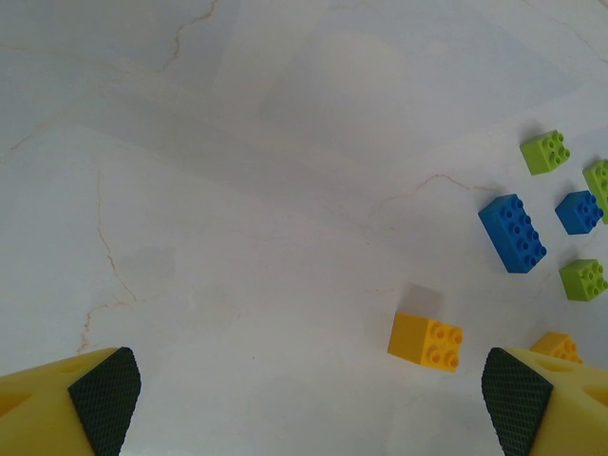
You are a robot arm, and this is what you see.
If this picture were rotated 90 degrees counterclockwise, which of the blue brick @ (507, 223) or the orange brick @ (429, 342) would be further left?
the blue brick
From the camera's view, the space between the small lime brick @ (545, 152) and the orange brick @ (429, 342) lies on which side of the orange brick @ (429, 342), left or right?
right
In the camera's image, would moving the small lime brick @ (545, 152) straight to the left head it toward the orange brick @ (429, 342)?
yes
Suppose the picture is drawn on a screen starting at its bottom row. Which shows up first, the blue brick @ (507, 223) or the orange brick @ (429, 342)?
the orange brick
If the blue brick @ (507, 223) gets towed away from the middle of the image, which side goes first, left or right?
right
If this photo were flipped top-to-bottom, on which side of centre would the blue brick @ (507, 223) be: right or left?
right
